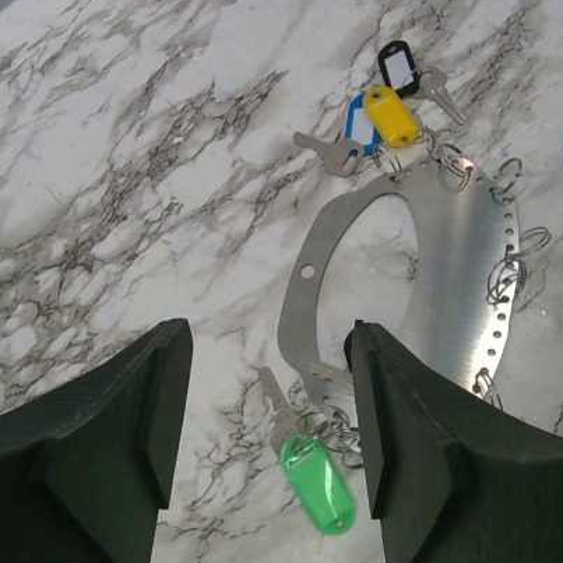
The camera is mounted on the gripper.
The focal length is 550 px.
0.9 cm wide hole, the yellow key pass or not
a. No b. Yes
a
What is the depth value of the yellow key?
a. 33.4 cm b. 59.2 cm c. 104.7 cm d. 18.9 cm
a
